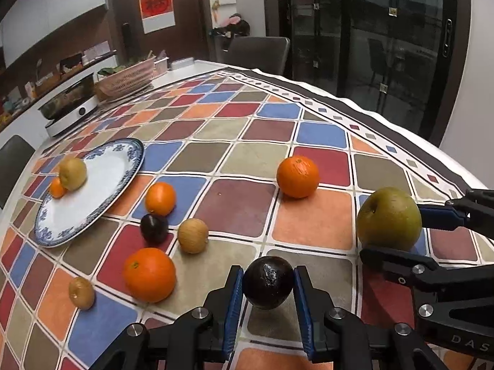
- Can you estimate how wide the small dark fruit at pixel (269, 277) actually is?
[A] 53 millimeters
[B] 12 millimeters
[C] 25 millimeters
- [C] 25 millimeters
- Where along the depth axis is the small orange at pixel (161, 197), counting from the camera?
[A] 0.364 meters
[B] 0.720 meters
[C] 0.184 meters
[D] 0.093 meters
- [C] 0.184 meters
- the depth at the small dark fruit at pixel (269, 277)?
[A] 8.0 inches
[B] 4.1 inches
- [B] 4.1 inches
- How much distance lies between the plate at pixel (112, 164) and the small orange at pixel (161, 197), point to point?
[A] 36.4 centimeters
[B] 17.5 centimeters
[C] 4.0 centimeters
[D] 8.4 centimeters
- [B] 17.5 centimeters
